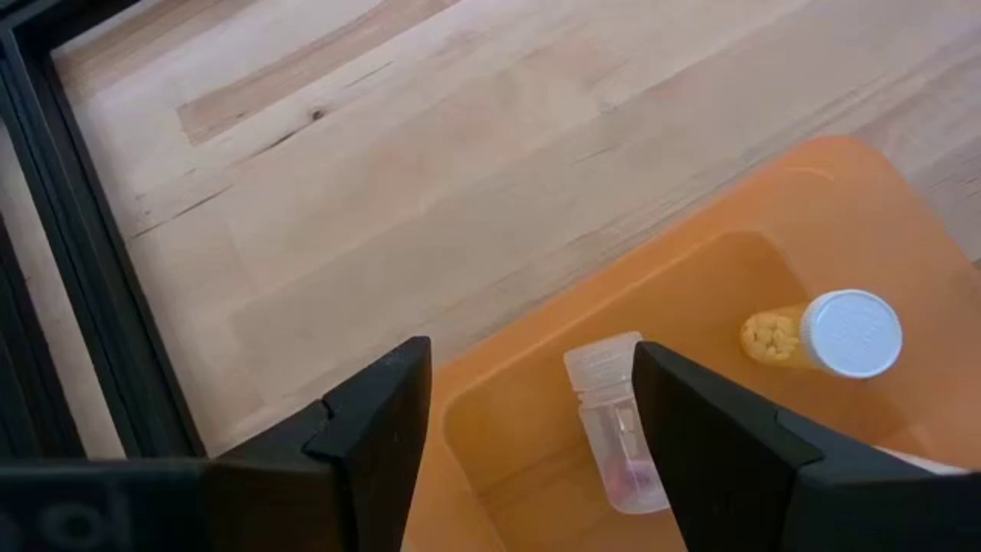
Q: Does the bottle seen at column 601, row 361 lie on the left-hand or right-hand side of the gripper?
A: Compared with the jaws, the bottle seen at column 601, row 361 is off to the right.
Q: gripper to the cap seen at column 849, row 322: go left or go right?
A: The cap seen at column 849, row 322 is positioned to the gripper's right.
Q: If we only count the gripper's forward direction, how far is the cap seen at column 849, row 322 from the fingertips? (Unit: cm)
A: Along the gripper's pointing direction, the cap seen at column 849, row 322 lies ahead of the fingertips by 4.0 centimeters.
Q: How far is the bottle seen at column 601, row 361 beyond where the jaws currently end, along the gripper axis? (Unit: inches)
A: For the fingertips to be even with the bottle seen at column 601, row 361, the arm must advance 2.9 inches.
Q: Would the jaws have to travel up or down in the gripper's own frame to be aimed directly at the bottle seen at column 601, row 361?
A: For pointing at the bottle seen at column 601, row 361, the required vertical shift in the gripper's frame is down.
